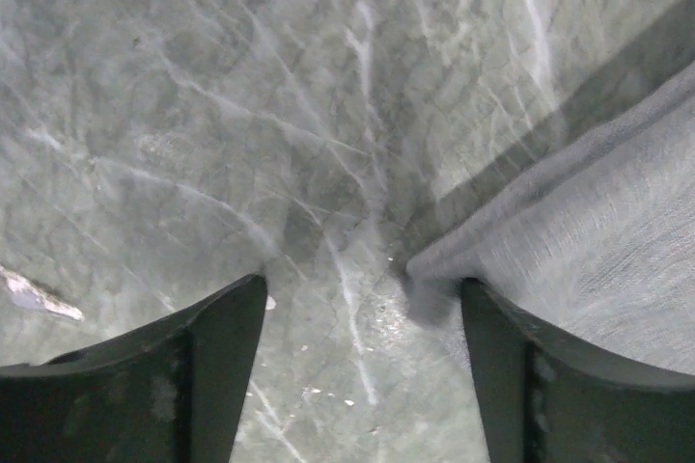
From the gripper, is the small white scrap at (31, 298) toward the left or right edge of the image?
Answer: left
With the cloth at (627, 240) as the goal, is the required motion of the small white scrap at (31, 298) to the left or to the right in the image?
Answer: right
